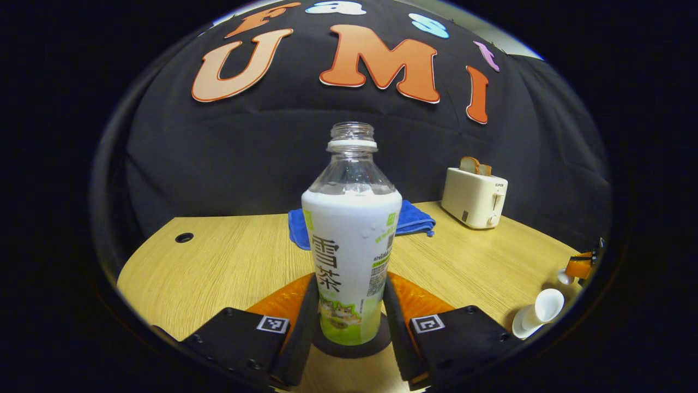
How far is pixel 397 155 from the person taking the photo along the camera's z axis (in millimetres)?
444

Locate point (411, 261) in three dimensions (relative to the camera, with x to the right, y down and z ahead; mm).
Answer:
(100, 111, 247)

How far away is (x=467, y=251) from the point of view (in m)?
0.26

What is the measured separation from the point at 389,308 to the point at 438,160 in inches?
20.56

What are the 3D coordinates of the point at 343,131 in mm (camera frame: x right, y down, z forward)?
(-2, -40, 84)

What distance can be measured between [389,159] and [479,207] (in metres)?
0.28

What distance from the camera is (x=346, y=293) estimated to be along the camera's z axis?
8.6cm

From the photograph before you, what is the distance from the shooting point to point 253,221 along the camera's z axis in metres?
0.38

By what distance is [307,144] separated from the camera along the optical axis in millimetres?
369

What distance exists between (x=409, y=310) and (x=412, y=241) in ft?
0.85

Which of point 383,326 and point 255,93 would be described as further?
point 255,93

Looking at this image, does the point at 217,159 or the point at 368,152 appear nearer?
the point at 368,152

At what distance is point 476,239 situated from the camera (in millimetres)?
301

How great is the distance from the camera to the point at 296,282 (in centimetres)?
11.0

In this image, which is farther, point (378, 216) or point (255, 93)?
point (255, 93)

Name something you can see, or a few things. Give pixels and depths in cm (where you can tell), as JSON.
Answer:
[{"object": "dark round coaster", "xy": [353, 351]}, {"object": "bottle", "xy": [351, 240], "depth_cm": 7.5}]

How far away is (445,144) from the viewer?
1.542ft

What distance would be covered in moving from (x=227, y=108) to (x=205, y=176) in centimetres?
19.4
